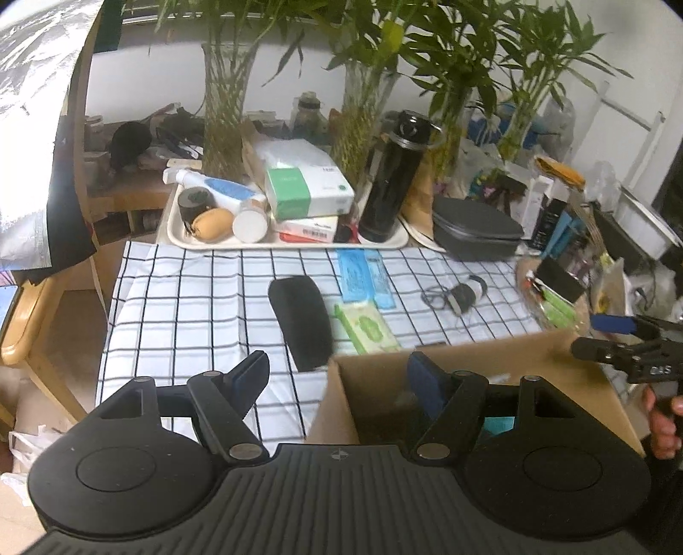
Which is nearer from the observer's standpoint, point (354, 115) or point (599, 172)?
point (354, 115)

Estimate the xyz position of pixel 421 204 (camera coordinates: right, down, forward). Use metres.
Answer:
(0.160, -0.155, 0.585)

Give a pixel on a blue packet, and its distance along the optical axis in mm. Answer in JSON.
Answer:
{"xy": [363, 278], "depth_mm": 482}

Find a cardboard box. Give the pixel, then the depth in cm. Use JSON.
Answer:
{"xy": [469, 354], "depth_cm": 22.1}

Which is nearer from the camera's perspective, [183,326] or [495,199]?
[183,326]

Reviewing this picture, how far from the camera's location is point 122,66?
682 millimetres

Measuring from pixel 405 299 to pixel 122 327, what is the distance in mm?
411

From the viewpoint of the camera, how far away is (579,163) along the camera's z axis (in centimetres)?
102.1

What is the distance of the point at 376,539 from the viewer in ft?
0.126

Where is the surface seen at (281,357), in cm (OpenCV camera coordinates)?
(-6.8, 8.6, 36.6)

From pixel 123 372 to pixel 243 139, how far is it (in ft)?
1.486

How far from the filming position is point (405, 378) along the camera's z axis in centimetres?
21.7

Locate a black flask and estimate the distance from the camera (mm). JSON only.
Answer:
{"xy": [393, 179], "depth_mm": 500}

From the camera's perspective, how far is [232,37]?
377 mm

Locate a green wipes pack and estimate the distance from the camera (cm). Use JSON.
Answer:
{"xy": [366, 326], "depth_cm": 40.1}

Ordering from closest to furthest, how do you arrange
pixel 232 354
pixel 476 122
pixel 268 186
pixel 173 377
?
pixel 173 377, pixel 232 354, pixel 268 186, pixel 476 122

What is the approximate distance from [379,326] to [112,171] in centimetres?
82.2

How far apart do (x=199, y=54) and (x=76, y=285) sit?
868 millimetres

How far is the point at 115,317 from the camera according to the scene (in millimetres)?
338

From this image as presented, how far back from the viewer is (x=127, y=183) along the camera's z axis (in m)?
0.678

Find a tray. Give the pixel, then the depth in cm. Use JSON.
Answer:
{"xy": [213, 243], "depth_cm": 46.7}

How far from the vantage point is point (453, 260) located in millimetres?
598
